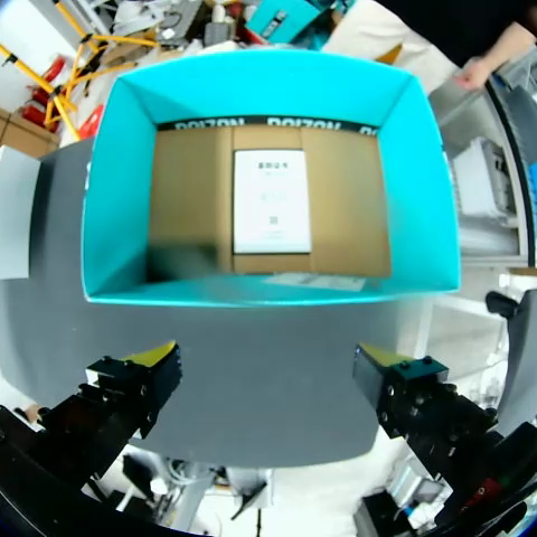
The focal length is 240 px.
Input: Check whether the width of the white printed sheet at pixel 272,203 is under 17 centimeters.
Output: Yes
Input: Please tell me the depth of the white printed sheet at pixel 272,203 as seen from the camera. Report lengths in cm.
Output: 34.5 centimeters
